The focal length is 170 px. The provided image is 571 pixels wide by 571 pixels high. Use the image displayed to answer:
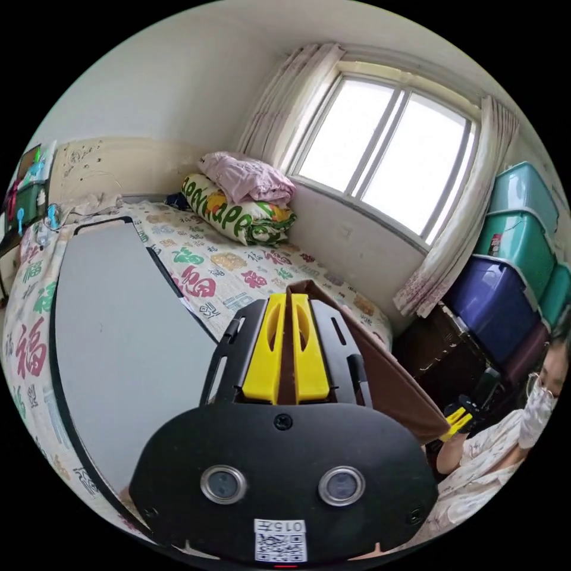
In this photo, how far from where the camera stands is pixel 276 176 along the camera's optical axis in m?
1.358

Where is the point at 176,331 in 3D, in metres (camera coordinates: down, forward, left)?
(0.160, 0.563, 0.435)

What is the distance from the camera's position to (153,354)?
450 mm

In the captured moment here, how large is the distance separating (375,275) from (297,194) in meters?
1.230

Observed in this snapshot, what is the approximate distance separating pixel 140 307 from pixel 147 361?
26.8 centimetres

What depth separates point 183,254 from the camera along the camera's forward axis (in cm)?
99.6

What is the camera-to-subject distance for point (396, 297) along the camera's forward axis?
1390mm

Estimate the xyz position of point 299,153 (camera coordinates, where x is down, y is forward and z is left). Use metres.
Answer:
(-1.815, 1.776, -0.164)

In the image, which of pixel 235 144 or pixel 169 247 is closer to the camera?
pixel 169 247

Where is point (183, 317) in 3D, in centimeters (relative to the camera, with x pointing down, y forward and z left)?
(11.6, 63.3, 44.4)

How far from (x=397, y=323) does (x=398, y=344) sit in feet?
0.808

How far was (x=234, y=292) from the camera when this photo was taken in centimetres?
93.3

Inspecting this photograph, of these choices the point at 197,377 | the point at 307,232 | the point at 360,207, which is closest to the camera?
the point at 197,377

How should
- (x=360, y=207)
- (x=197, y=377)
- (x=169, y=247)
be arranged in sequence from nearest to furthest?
(x=197, y=377) → (x=169, y=247) → (x=360, y=207)

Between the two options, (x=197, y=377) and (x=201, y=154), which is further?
(x=201, y=154)

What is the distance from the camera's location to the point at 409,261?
1.316m

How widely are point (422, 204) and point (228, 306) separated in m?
1.956

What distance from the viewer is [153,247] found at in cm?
91.0

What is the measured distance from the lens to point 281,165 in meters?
1.694

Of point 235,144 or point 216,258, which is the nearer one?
point 216,258

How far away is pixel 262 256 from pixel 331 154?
1593 millimetres

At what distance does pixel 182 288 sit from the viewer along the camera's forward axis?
0.775m

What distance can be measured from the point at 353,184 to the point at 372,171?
0.263m
